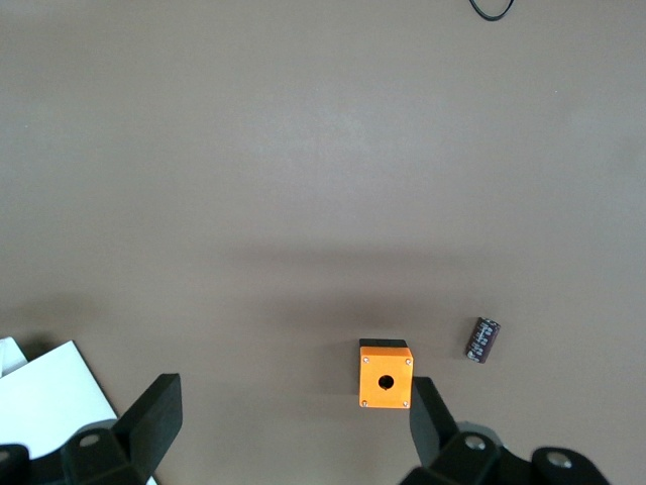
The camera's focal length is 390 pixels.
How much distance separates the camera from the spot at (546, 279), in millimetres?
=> 578
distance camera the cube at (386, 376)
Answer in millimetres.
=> 569
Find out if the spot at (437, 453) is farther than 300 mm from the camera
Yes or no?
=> no
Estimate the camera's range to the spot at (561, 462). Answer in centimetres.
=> 9.4
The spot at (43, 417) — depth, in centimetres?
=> 52.5
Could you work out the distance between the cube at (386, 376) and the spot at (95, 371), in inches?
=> 18.4
